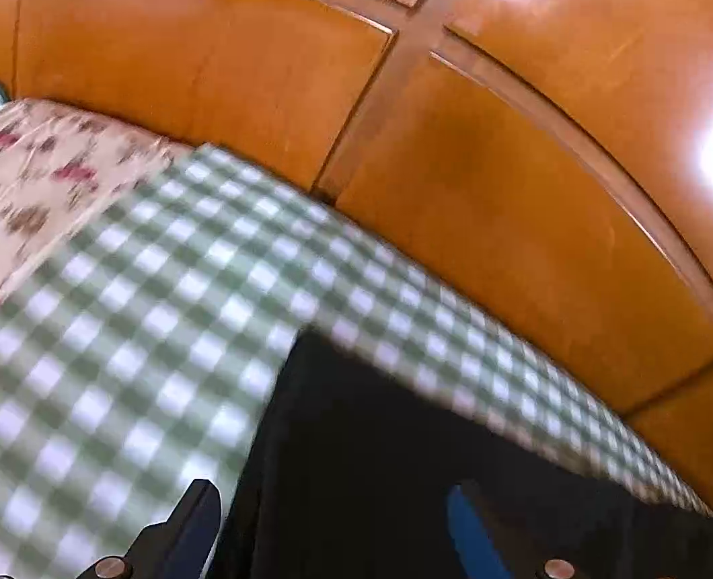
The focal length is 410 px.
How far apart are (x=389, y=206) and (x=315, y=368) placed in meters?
0.158

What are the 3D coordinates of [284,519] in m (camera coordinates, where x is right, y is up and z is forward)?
(-0.031, -0.097, 0.156)

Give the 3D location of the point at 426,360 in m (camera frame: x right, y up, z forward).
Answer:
(0.044, -0.043, 0.253)

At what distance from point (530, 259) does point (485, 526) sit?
0.268 m

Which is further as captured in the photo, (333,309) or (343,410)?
(333,309)

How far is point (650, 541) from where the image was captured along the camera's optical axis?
0.752 feet

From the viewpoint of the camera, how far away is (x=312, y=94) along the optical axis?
0.275 m

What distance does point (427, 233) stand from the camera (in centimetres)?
32.4

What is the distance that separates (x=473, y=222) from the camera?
306mm

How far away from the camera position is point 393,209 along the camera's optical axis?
32.0cm

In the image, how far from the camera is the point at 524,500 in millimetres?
215

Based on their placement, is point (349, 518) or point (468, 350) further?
point (468, 350)

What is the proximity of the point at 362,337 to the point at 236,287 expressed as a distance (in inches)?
3.07

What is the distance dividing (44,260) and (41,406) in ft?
0.271

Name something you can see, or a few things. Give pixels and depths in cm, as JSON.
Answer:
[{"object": "green-and-white checked sheet", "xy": [88, 375], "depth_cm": 15.4}]

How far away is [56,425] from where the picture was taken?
133 mm

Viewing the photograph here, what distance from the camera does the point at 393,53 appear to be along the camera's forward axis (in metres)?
0.244

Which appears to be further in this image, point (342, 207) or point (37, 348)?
point (342, 207)
